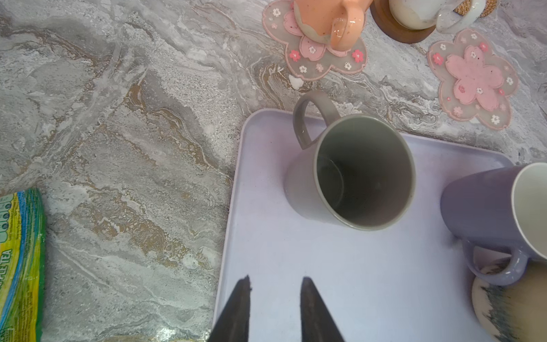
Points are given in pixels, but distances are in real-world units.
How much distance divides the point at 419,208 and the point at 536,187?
0.371 feet

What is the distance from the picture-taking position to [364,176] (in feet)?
0.763

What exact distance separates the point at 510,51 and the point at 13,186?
0.691 m

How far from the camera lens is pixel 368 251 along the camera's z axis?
275mm

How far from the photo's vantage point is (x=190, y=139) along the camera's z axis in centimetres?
26.6

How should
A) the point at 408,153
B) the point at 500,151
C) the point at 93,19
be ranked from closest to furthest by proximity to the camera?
the point at 408,153 → the point at 93,19 → the point at 500,151

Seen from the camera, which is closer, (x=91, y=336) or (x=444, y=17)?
(x=91, y=336)

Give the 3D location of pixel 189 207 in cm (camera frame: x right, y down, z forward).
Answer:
(-9.2, 3.7, 25.6)

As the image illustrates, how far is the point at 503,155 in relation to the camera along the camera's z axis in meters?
0.310

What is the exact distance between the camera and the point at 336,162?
270mm

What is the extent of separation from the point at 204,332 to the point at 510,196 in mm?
322

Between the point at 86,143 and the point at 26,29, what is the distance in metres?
0.148

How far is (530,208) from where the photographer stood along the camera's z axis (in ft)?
0.853

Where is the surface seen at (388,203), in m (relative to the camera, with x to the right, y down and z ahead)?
(0.093, 0.024, 0.185)

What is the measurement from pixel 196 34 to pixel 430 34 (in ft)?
1.138

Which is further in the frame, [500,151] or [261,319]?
[500,151]

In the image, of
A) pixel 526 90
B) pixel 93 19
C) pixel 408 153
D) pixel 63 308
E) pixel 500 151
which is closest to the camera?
pixel 408 153

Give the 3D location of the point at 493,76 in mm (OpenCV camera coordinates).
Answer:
(340, -136, 344)

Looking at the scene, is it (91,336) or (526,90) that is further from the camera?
(526,90)

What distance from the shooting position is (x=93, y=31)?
0.878 ft

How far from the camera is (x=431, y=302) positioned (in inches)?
10.91

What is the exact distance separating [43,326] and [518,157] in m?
0.602

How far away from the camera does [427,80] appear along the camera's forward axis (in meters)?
0.329
